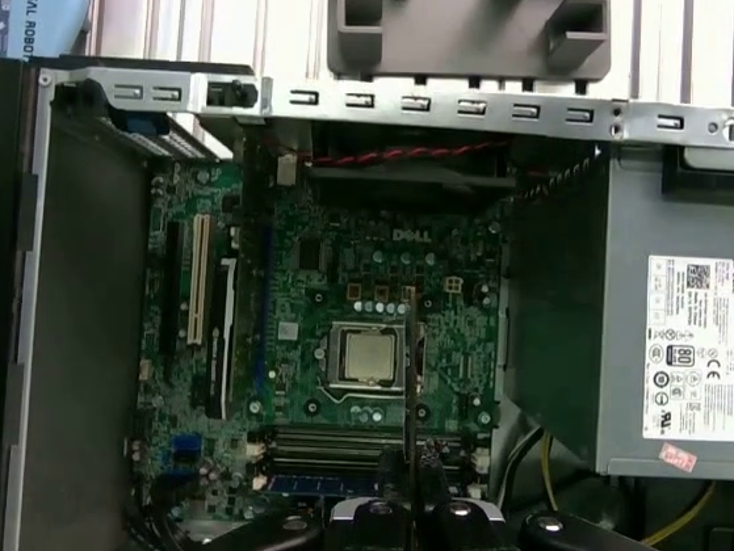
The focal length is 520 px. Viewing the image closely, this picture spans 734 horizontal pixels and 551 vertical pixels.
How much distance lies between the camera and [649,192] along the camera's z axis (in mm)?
221

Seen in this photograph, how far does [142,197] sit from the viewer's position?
354 millimetres

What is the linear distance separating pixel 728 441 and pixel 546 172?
15.9 cm

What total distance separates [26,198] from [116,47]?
8.64 inches

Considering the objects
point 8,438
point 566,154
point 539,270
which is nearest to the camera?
point 8,438

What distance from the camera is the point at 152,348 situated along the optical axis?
1.176 feet

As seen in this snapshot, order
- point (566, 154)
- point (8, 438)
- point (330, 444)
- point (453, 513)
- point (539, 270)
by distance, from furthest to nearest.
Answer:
point (330, 444) > point (539, 270) > point (566, 154) > point (8, 438) > point (453, 513)

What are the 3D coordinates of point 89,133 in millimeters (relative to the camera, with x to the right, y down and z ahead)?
(-151, -78, 283)

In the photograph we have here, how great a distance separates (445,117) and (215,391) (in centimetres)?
19.0

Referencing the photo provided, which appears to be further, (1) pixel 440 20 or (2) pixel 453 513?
(1) pixel 440 20

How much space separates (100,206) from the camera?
0.996 feet

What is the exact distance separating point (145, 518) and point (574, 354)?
0.890 ft

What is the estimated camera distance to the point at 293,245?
362 millimetres

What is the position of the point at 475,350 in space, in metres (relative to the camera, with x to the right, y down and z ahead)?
(0.076, 0.052, 0.362)

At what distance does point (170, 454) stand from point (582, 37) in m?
0.392

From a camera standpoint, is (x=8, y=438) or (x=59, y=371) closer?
(x=8, y=438)

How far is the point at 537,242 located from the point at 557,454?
0.163m

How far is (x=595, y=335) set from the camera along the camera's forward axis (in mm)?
226

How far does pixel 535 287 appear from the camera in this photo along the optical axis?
31.3 centimetres

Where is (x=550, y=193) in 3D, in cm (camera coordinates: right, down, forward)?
(10.5, -4.7, 29.3)

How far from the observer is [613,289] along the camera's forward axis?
22.0cm

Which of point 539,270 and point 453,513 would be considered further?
point 539,270

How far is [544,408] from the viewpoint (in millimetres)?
286
